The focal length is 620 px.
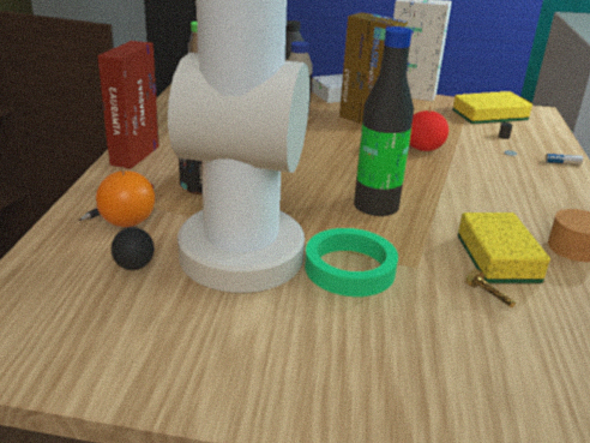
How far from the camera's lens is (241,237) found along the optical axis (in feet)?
2.154

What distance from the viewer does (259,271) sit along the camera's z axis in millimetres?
647

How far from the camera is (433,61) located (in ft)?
3.841

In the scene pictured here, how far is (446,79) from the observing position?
1523mm

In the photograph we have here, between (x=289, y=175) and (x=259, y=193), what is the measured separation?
274mm

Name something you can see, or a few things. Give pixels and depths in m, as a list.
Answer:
- cylinder (578, 234): 0.736 m
- sponge (492, 107): 1.104 m
- ball (132, 249): 0.657 m
- box (423, 42): 1.160 m

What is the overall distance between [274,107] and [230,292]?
0.206m

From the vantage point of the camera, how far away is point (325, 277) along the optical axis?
2.189ft

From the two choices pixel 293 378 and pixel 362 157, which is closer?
pixel 293 378

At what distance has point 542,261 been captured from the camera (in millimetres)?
691

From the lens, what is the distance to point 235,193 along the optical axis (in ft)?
2.067

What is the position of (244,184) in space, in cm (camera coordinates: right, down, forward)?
(-5.1, -3.7, 62.5)

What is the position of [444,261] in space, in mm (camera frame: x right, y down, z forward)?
(170, 45, 736)

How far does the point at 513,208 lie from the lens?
85.5cm

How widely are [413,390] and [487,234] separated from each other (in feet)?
0.794

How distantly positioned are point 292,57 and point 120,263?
1.816 ft
